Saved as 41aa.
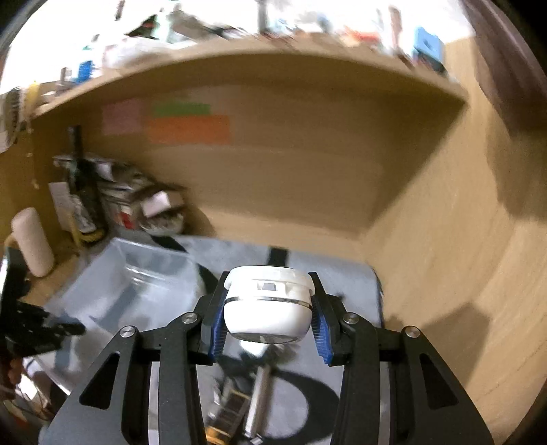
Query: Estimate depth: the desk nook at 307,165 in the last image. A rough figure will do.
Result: Around 401 mm.
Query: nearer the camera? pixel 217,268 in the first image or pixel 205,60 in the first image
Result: Pixel 205,60 in the first image is nearer the lens.
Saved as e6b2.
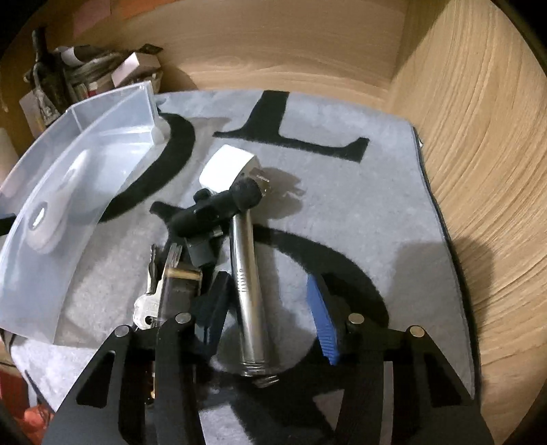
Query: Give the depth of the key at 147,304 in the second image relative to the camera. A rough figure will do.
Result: Roughly 108 mm from the viewpoint.
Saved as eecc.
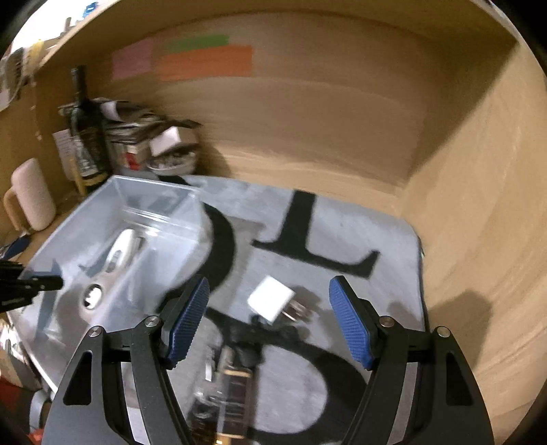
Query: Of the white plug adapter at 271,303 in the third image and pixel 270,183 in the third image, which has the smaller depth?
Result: The white plug adapter at 271,303 in the third image, by the look of it.
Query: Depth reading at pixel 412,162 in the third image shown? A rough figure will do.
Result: 315 mm, roughly.
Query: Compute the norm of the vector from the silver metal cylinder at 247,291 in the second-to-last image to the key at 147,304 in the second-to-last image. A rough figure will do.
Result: That's roughly 64 mm.
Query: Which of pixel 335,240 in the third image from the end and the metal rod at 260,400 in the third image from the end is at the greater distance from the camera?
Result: Farther: pixel 335,240 in the third image from the end
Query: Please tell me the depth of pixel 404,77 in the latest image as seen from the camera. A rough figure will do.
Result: Depth: 227 mm.
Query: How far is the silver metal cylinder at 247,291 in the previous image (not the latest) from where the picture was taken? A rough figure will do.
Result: Approximately 109 mm.
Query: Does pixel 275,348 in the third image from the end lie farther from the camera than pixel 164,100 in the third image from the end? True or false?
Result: false
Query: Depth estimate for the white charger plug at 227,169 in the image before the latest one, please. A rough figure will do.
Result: Close to 136 mm.
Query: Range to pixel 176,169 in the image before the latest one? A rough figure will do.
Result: Estimated at 182 mm.
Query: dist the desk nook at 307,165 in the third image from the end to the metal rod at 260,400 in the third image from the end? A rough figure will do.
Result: approx 399 mm
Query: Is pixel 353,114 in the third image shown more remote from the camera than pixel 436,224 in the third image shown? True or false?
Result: true
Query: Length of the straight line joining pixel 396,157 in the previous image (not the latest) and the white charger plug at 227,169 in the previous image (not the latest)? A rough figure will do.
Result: Approximately 187 mm.
